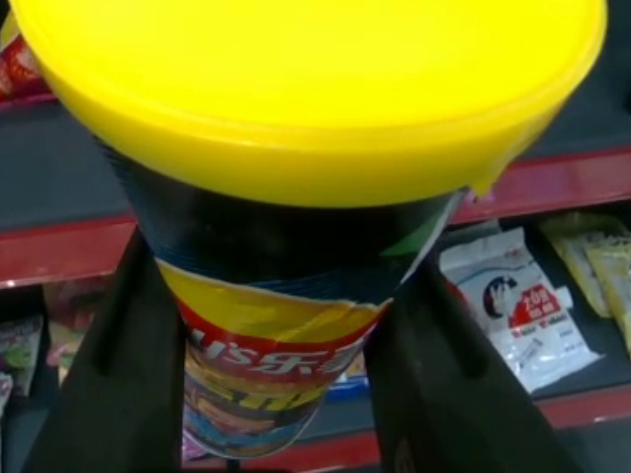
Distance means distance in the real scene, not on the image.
Point (190, 338) and point (11, 226) are 33 cm apart.
The segment joining point (551, 390) and point (59, 119) has a length of 67 cm.
Point (551, 390) has a depth from the camera of 78 cm.
Point (11, 226) appears at a camera distance of 36 cm.
The camera's distance to point (251, 393) comes out to 10 cm.
The straight-line distance between point (492, 280) and point (0, 301) is 72 cm.
The distance from the camera to point (190, 338) is 9 cm.
Comparing point (0, 301) and point (59, 119), the more distant object is point (0, 301).
